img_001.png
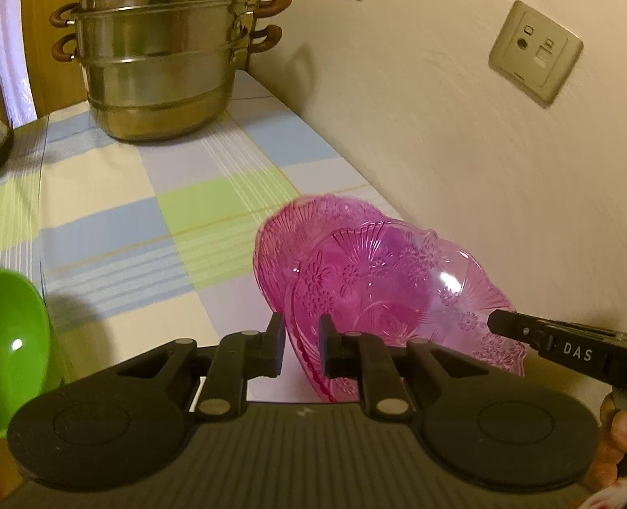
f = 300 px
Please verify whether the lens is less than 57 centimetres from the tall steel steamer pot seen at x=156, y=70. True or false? true
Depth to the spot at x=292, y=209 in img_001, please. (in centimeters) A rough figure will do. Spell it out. thirty-two centimetres
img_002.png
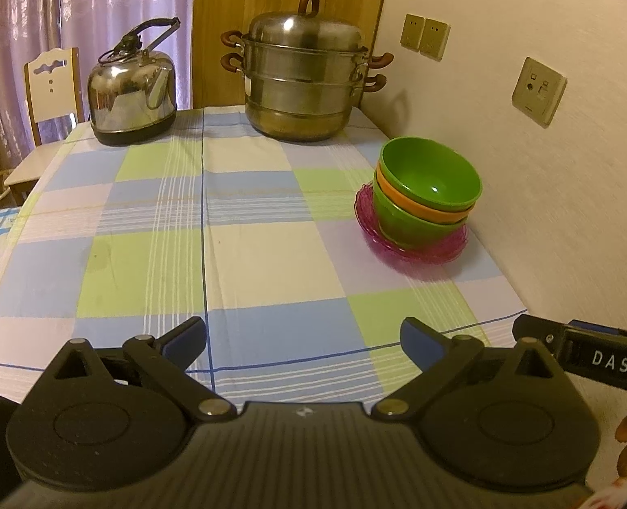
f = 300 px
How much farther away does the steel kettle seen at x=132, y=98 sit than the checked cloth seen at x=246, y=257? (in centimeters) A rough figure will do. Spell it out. ten centimetres
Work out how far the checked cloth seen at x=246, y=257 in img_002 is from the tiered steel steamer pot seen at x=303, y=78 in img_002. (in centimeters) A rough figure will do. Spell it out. thirty-eight centimetres
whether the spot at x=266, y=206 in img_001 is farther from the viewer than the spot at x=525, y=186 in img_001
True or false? true
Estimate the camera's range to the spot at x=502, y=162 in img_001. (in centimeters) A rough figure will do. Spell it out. twenty-eight centimetres
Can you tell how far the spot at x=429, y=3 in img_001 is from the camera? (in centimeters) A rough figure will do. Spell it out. twenty-five centimetres
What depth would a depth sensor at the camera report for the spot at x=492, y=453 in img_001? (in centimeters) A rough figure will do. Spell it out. four centimetres
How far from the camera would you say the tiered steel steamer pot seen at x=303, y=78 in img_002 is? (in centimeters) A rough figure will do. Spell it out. fifty-three centimetres
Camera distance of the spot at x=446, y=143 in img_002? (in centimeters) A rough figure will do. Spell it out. fifty-five centimetres
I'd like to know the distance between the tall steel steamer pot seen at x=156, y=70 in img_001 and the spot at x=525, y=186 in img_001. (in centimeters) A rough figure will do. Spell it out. forty-six centimetres
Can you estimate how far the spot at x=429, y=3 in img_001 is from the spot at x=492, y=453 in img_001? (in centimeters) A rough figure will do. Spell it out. forty-two centimetres
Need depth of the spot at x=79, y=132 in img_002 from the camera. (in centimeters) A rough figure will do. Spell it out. fifty-eight centimetres
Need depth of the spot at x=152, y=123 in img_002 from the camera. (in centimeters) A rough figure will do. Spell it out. fifty-seven centimetres
